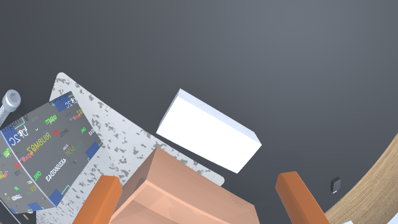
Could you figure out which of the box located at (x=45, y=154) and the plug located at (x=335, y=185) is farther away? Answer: Ranking the box located at (x=45, y=154) and the plug located at (x=335, y=185) by depth, the farther comes out as the plug.
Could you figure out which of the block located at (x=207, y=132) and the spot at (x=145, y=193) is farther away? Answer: Ranking the block located at (x=207, y=132) and the spot at (x=145, y=193) by depth, the farther comes out as the spot at (x=145, y=193).
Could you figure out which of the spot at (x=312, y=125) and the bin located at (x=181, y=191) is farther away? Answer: Ranking the spot at (x=312, y=125) and the bin located at (x=181, y=191) by depth, the farther comes out as the spot at (x=312, y=125).
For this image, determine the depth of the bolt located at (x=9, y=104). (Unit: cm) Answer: The estimated depth of the bolt located at (x=9, y=104) from the camera is 13.9cm.
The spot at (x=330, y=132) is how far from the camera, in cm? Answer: The camera sees the spot at (x=330, y=132) at a depth of 18.4cm.
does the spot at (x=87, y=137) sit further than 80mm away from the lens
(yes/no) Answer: yes
